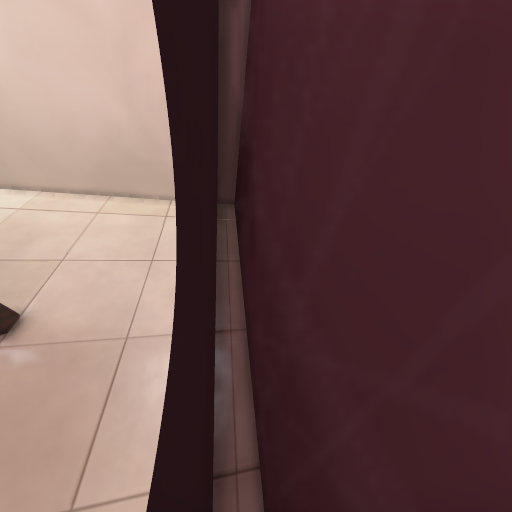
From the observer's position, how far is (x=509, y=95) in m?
0.06

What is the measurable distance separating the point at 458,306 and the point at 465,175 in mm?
52

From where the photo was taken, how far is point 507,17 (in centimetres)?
6.2

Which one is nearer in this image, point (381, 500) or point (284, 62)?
point (381, 500)

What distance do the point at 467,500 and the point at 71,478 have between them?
62.0 centimetres

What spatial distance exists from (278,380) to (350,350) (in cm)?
20.2

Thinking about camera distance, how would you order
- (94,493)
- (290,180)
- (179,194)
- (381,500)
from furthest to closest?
(94,493), (290,180), (381,500), (179,194)

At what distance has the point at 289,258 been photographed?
0.818 feet

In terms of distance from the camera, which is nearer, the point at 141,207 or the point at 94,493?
the point at 94,493

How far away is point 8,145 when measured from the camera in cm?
75.9

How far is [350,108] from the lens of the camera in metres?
0.14

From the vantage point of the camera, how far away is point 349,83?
0.14 m

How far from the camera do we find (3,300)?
1.795 ft

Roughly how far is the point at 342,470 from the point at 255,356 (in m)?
0.34

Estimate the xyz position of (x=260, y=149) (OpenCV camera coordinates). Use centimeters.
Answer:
(1.1, -24.9, 42.9)

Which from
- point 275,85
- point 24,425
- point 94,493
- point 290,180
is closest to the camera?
point 290,180

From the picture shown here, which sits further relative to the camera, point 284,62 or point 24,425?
point 24,425

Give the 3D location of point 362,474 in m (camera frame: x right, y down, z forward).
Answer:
(0.071, 0.145, 0.122)

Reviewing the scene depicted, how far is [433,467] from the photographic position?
82 mm

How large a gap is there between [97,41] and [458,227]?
1.05m

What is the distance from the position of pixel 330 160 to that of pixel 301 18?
8.31 inches

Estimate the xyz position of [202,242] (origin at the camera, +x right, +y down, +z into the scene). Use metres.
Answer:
(-0.015, -0.004, 0.050)

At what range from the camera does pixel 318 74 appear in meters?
0.18
